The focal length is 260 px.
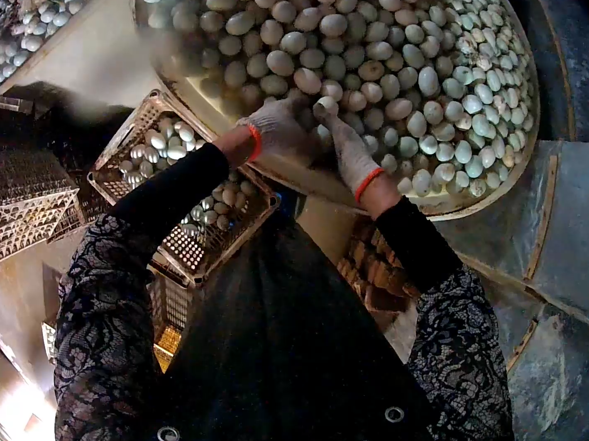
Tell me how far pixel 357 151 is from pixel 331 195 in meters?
0.10

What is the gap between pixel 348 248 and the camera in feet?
4.41

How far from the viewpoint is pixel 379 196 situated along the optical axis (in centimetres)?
34.6

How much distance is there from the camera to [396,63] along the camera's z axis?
380mm

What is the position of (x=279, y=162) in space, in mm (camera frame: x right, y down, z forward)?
(-22, -89, 383)

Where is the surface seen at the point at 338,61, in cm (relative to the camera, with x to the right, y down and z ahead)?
(8.4, -27.6, 37.7)

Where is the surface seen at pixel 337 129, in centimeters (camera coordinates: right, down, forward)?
(6.4, -13.1, 34.8)

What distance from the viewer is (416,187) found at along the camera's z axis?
1.442 feet

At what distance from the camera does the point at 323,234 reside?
1347 mm

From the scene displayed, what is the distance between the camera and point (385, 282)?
104.7cm

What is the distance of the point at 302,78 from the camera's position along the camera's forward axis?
37.3cm

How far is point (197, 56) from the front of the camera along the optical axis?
0.33m

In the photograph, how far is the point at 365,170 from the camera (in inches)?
13.54
